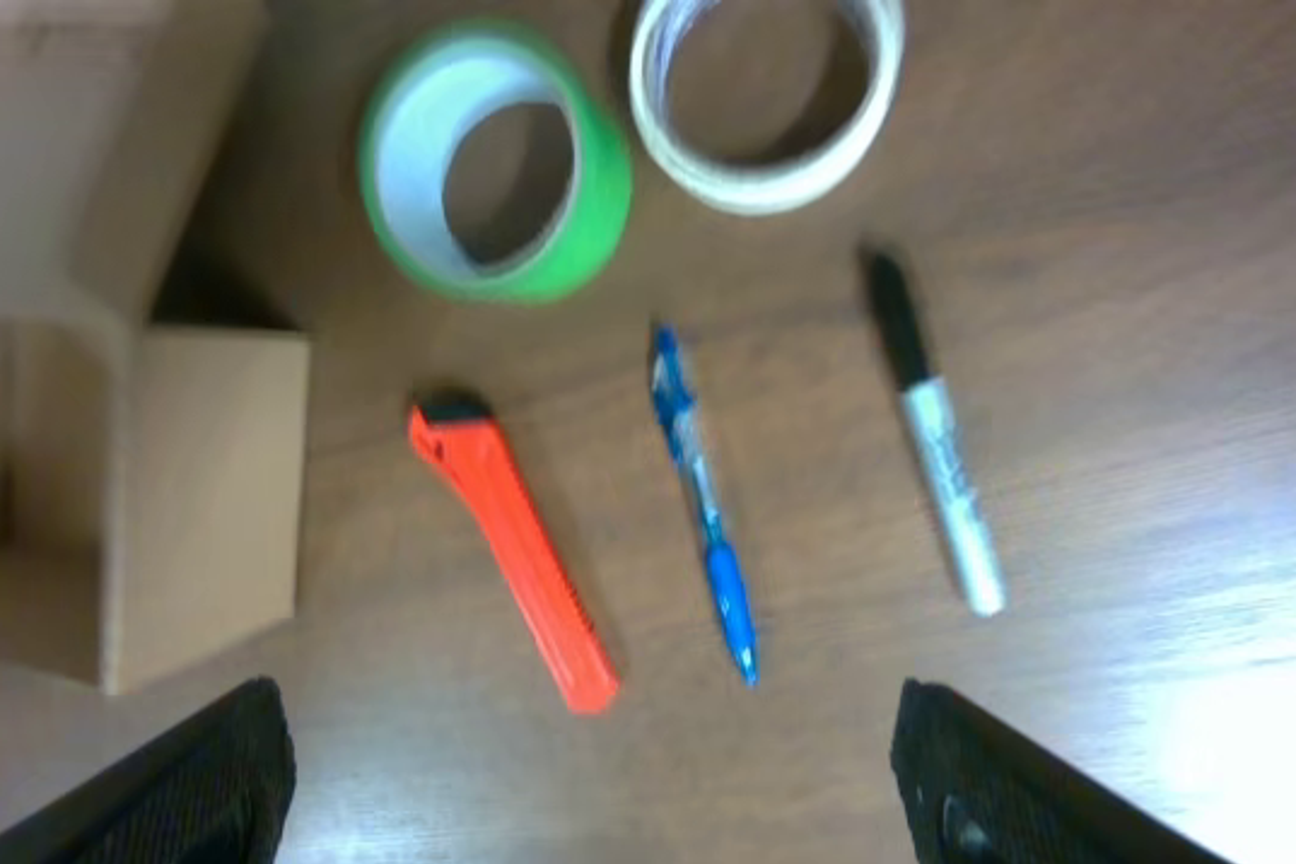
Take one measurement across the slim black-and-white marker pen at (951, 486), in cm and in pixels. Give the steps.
Actual span ≈ 13.7 cm
Opposite edges: (878, 253), (992, 614)
Apparent span = √((992 − 878)² + (614 − 253)²) = 379 px
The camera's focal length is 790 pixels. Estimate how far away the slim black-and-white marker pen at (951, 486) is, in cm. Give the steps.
Depth = focal length × actual span / apparent span = 790 × 13.7 / 379 = 28.6 cm
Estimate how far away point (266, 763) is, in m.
0.09
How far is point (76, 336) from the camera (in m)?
0.40
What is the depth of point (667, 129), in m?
0.29
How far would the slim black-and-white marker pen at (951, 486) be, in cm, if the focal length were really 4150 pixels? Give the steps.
Depth = focal length × actual span / apparent span = 4150 × 13.7 / 379 = 150.0 cm
